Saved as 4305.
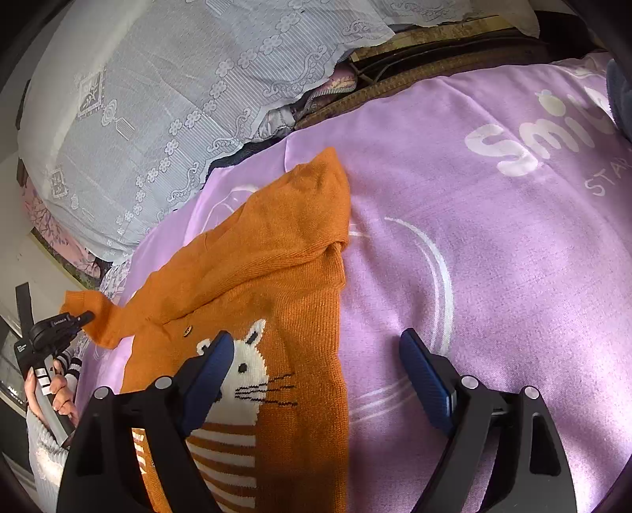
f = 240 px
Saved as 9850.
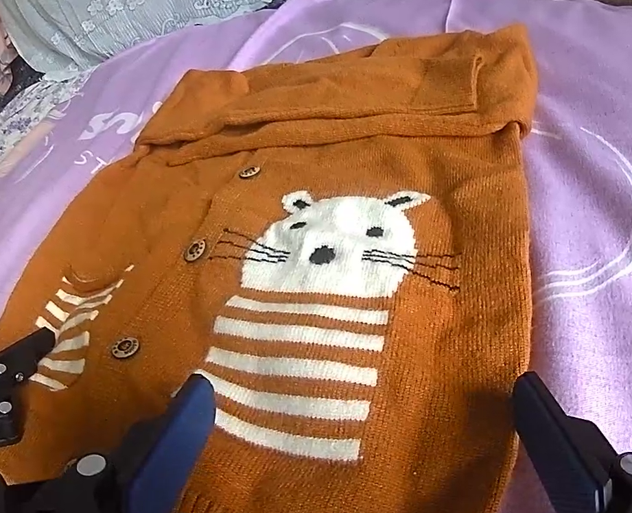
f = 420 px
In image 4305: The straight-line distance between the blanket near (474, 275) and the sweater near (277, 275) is 0.136m.
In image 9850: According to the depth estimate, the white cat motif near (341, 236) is 0.174m from the camera.
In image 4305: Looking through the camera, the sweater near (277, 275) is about 0.185m away.
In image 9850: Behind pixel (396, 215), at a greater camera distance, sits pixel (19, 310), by 0.043m.
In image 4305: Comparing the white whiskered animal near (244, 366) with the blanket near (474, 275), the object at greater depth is the white whiskered animal.
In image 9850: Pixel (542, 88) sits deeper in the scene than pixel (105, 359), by 0.081m.
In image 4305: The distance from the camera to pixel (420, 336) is 0.104m.
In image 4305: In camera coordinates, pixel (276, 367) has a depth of 0.130m.
